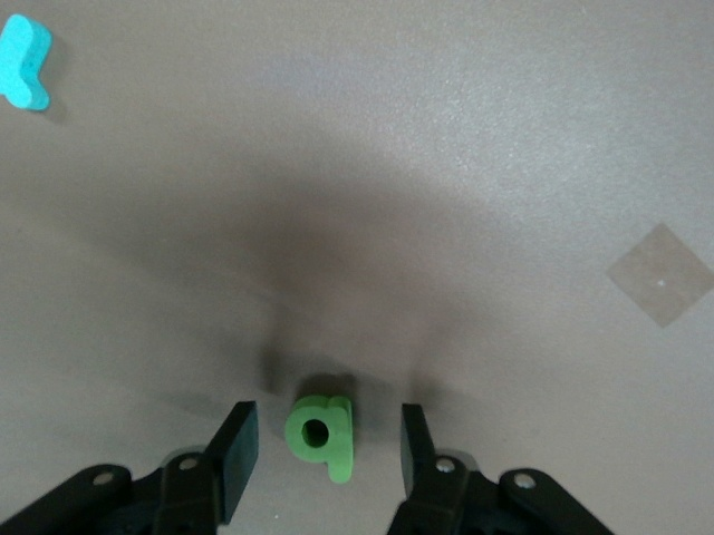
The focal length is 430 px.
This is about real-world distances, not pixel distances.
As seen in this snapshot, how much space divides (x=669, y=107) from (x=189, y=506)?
17.2 cm

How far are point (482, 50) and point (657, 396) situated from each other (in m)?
0.135

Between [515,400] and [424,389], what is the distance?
34 millimetres

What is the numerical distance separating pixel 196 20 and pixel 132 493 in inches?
5.50

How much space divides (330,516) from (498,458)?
72 millimetres

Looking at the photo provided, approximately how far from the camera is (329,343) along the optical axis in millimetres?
159

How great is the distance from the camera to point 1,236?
0.521 feet

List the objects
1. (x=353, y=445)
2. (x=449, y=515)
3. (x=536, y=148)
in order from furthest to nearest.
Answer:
1. (x=353, y=445)
2. (x=536, y=148)
3. (x=449, y=515)

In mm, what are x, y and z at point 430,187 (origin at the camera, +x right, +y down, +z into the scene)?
(23, -27, 143)

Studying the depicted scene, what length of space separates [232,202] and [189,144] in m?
0.024

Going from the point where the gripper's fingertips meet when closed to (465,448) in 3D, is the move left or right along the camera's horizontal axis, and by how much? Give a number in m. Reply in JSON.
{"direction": "right", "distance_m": 0.051}

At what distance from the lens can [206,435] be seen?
0.564ft

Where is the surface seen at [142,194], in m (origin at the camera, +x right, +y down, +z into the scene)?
(-0.077, -0.026, 0.151)

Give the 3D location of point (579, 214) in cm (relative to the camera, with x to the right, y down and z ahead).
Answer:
(7.3, -1.8, 14.2)

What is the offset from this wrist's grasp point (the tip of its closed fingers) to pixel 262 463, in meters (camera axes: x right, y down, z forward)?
(-0.028, 0.018, 0.009)

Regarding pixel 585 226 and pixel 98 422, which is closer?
pixel 585 226

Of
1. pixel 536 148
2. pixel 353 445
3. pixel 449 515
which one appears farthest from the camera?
pixel 353 445

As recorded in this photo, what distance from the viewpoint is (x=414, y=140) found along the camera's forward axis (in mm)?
140

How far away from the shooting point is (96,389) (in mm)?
170

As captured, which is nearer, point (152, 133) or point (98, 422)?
point (152, 133)

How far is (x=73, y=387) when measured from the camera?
0.171 meters

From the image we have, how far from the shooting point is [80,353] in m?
0.167

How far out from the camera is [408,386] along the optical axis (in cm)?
16.0

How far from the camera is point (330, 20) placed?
134mm

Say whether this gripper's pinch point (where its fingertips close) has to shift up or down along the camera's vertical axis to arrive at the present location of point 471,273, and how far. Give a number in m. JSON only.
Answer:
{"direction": "up", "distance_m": 0.058}

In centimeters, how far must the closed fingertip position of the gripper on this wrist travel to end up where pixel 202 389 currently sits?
5.2
